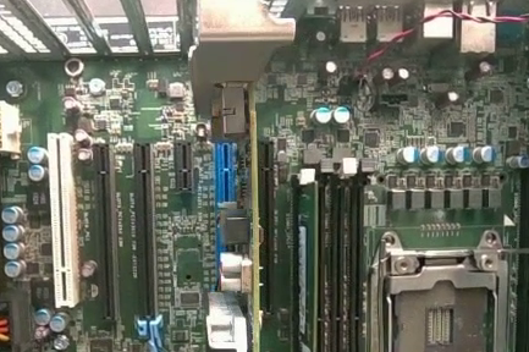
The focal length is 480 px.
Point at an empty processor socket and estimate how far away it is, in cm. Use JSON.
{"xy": [437, 326], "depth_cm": 25.9}
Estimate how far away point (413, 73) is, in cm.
24.7
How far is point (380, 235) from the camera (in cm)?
25.5
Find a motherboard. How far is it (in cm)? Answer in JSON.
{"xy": [172, 253], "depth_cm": 25.3}
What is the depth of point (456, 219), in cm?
25.6
